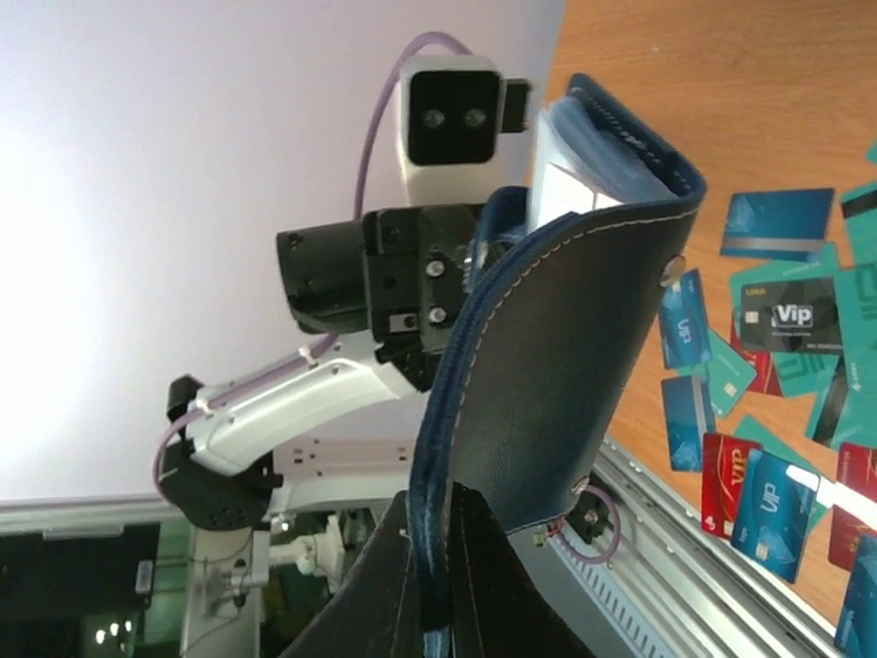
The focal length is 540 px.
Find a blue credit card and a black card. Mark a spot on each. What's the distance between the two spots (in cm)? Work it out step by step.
Blue credit card: pixel (781, 225), depth ~ 41.3 cm
Black card: pixel (789, 315), depth ~ 40.2 cm
Difference in the image plane ~ 7.0 cm
Depth difference = 41.3 - 40.2 = 1.1 cm
Straight-line distance = sqrt(difference in the image plane**2 + depth difference**2) = sqrt(7.0**2 + 1.1**2) = 7.1 cm
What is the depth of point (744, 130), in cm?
44.6
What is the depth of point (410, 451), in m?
0.554
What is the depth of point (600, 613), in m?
0.569
